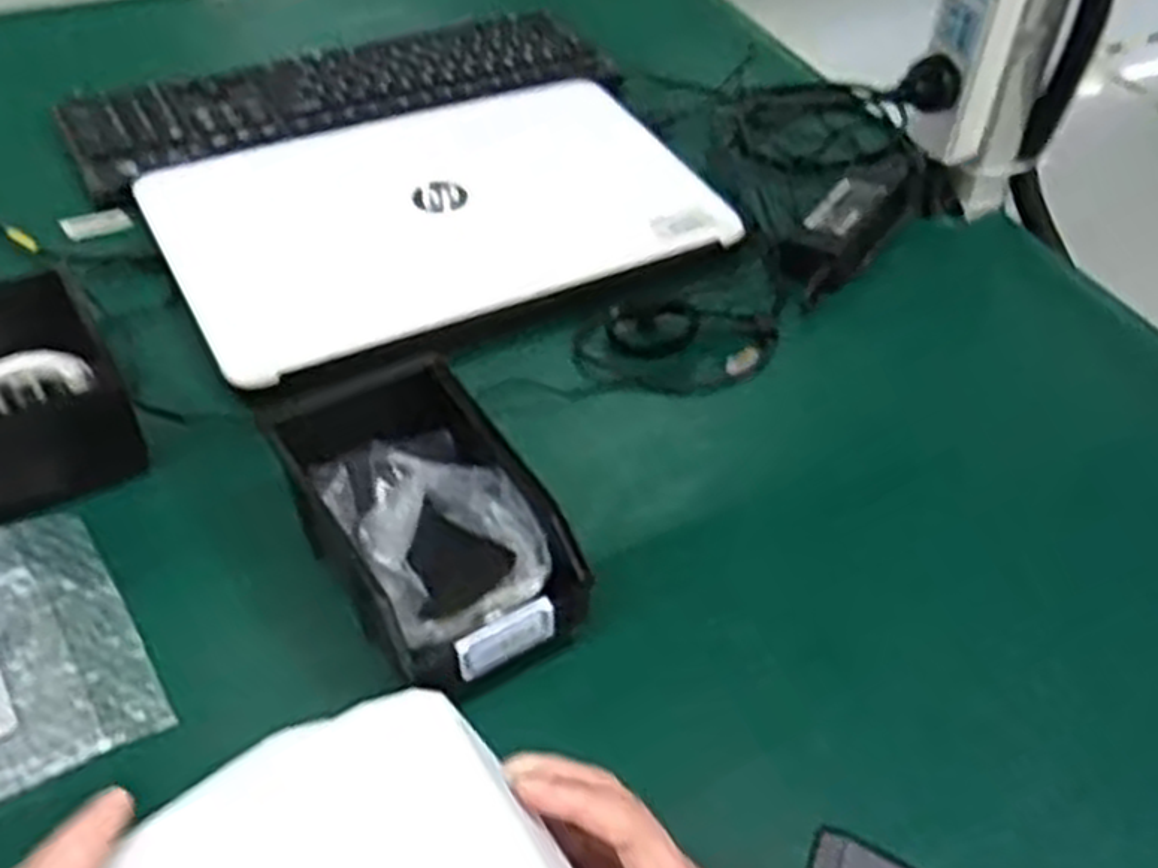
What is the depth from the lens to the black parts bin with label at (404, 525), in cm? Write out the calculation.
Edges: (360, 376), (510, 669)
Actual span across the line of sight ≈ 17.5 cm
Apparent span = √((510 - 360)² + (669 - 376)²) = 329 px
Focal length ≈ 1110 px
Depth = focal length · actual span / apparent span = 1110 · 17.5 / 329 = 59.0 cm
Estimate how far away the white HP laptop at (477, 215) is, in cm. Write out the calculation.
Edges: (180, 292), (664, 145)
Actual span across the line of sight ≈ 36.7 cm
Apparent span = √((664 - 180)² + (292 - 145)²) = 506 px
Depth = focal length · actual span / apparent span = 1110 · 36.7 / 506 = 80.5 cm
